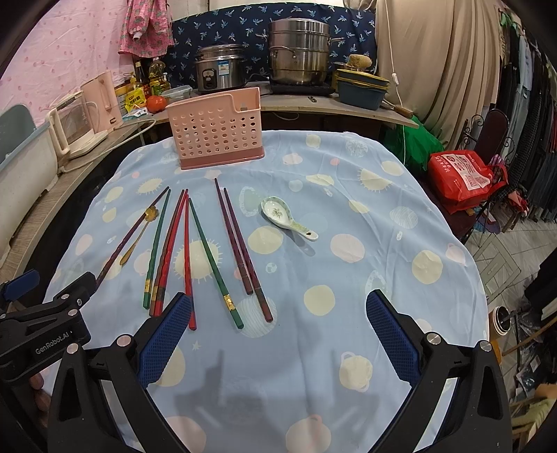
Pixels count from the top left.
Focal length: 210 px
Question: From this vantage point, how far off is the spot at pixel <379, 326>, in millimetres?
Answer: 94

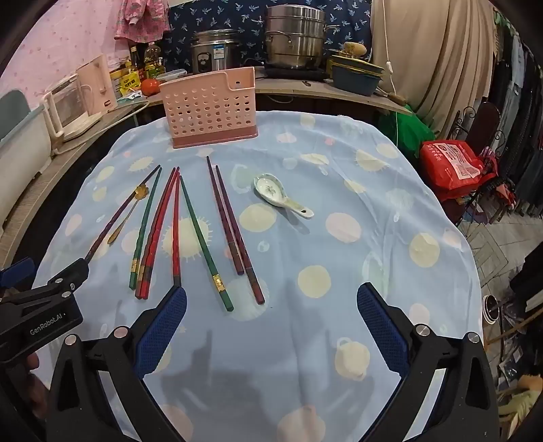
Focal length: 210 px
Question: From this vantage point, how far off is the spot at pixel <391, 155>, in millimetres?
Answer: 364

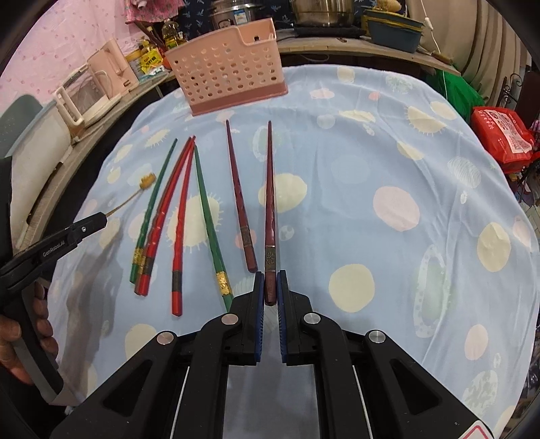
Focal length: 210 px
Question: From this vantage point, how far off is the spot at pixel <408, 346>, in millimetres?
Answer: 105

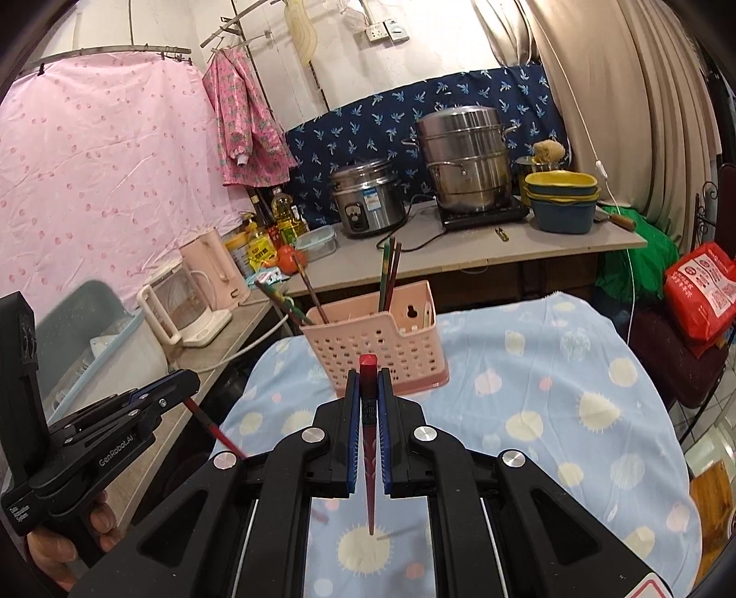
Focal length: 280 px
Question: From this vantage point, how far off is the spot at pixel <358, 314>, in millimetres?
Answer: 435

